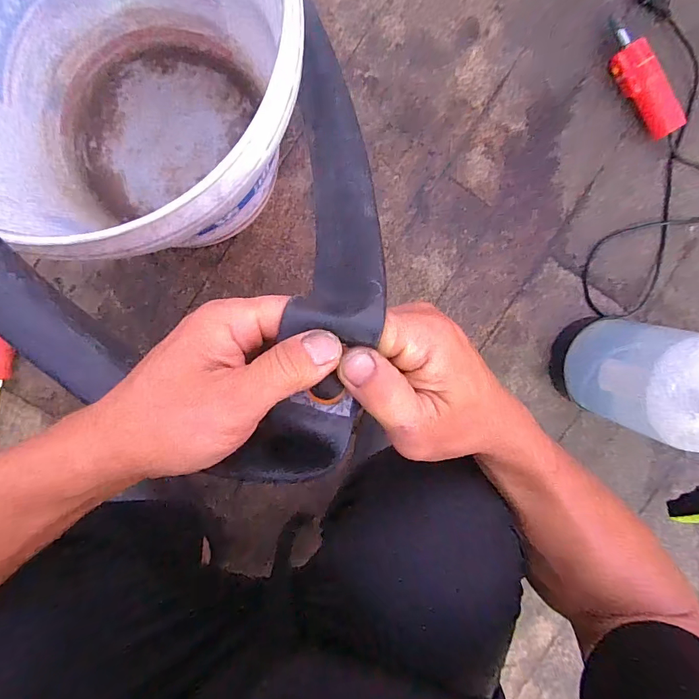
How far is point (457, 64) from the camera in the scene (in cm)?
54.7

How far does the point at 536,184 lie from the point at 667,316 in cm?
28.9

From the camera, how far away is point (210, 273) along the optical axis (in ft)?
1.84

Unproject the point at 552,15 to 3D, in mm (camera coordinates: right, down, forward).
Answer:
(283, -467, 540)

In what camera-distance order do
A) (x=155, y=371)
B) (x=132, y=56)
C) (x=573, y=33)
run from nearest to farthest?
(x=155, y=371), (x=132, y=56), (x=573, y=33)

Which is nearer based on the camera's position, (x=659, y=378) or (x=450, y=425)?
(x=450, y=425)

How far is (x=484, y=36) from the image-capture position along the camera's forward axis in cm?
54.3

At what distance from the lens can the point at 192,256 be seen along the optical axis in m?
0.55

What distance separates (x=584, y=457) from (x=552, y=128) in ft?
1.67

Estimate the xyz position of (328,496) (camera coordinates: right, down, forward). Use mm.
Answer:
(-17, 107, 313)

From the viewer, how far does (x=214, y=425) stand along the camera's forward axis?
0.550 ft

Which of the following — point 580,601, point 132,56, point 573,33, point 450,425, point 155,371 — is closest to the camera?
point 155,371

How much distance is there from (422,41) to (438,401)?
1.859ft

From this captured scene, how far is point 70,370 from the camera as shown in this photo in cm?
22.1

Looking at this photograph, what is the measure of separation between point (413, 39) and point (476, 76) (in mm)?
103

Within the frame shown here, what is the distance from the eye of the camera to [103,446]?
0.17m

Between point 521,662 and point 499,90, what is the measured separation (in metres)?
0.90

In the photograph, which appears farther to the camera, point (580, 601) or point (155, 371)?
point (580, 601)

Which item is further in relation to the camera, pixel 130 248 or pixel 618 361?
pixel 618 361

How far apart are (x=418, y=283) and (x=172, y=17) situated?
45.1cm

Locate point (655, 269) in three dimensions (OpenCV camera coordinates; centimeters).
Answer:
(46.5, -12.5, 63.2)

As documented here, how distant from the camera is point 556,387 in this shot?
2.129 feet

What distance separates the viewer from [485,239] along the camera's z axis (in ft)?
1.98
